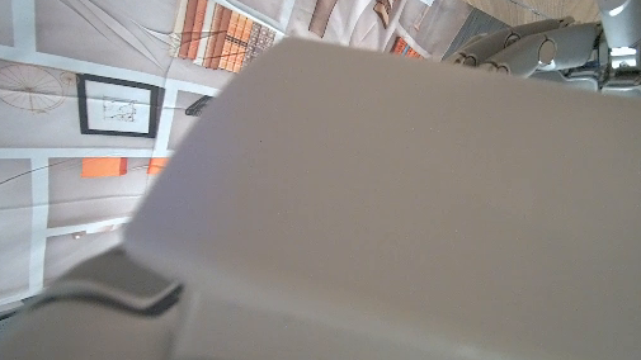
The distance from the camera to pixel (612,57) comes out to 150 mm.
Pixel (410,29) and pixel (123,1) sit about 744 mm from each other.
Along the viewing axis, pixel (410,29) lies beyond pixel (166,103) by 326 mm.
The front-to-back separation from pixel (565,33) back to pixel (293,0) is 457 mm.
